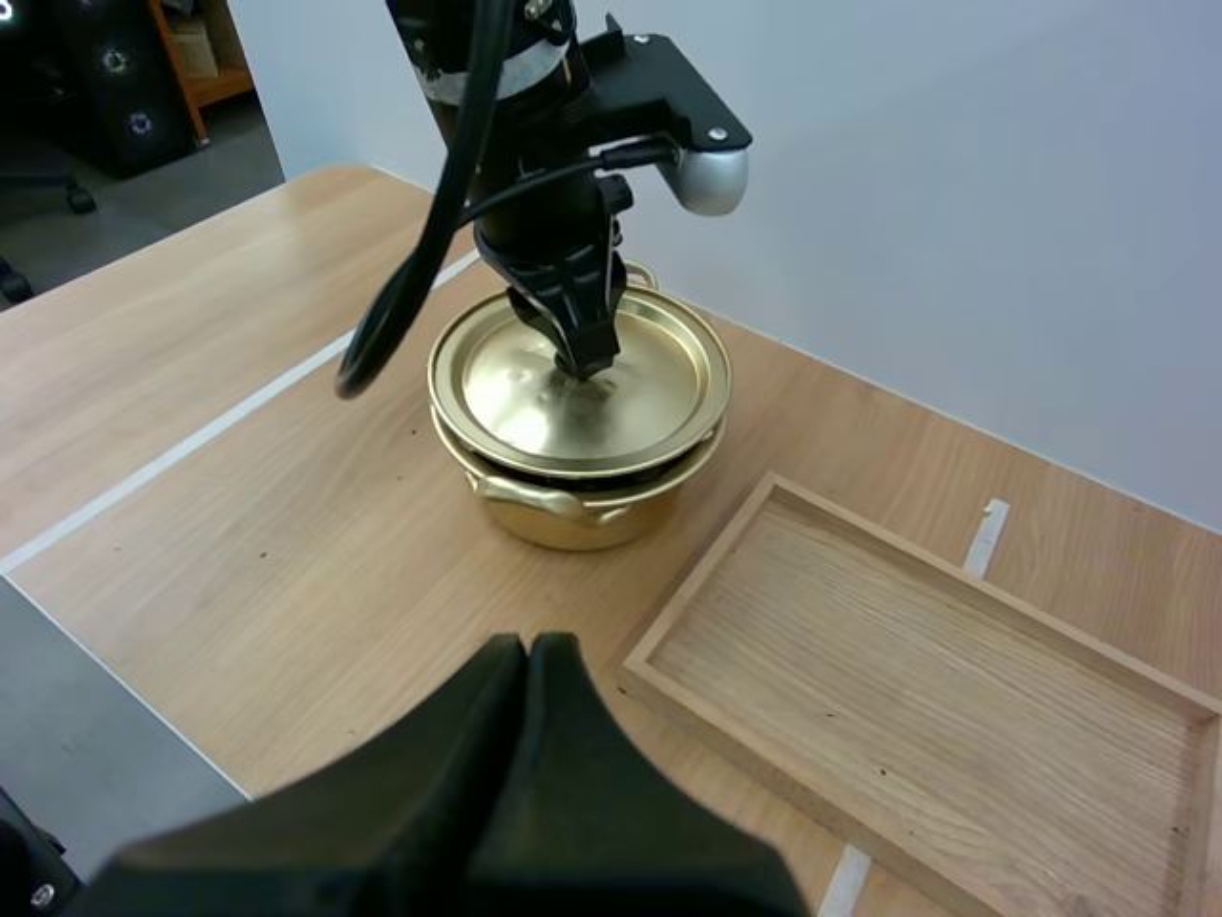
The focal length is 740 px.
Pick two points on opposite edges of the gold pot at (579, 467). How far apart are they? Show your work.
True size ≈ 15.9 cm
Edges: (443, 443), (730, 383)
Apparent size = sqrt((730 - 443)^2 + (443 - 383)^2) = 293 px
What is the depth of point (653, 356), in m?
0.429
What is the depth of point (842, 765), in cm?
34.7
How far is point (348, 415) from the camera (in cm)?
49.4
